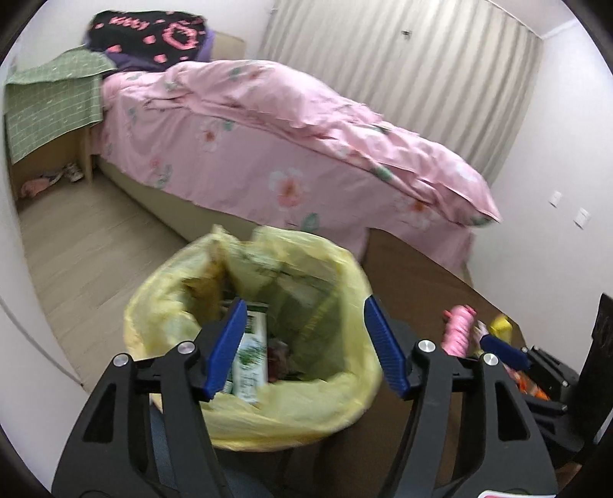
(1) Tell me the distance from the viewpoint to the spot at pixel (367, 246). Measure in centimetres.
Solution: 38.1
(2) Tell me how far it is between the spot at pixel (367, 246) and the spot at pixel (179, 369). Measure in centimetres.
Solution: 35.4
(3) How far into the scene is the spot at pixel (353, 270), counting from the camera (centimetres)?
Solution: 24.8
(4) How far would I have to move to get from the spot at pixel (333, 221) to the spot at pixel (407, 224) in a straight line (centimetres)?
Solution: 18.1
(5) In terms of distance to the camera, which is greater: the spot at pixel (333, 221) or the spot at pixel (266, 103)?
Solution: spot at pixel (333, 221)
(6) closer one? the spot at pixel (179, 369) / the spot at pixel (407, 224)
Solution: spot at pixel (179, 369)
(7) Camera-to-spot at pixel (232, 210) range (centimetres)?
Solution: 69.4
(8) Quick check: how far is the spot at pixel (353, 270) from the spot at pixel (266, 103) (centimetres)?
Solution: 44.4
